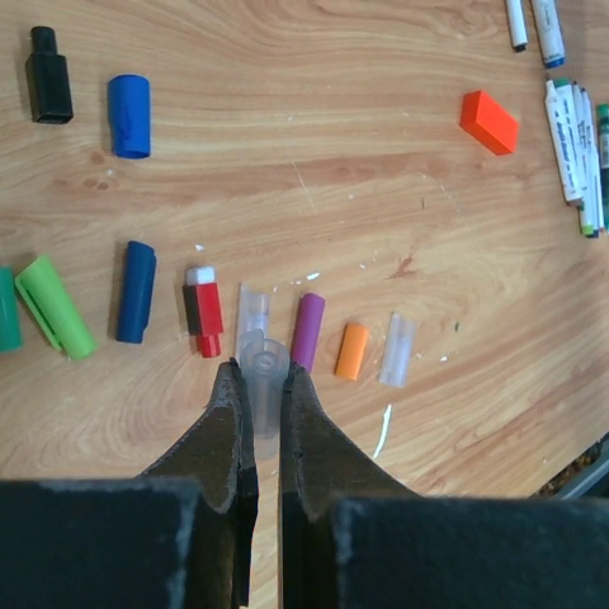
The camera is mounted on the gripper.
Along its longest axis, the blue cap located at x=128, y=88 measures 3.3 centimeters.
The estimated distance from the marker pen located at x=555, y=94 to the orange-red block located at x=487, y=121 is 11.3 centimeters.
Comparing the orange-red block with the marker pen located at x=555, y=94, the object at greater depth is the marker pen.
Side to side, the width of the blue cap located at x=128, y=88 is about 1.6 centimeters.
The range from the camera to the blue cap located at x=128, y=88 is 21.9 centimeters.
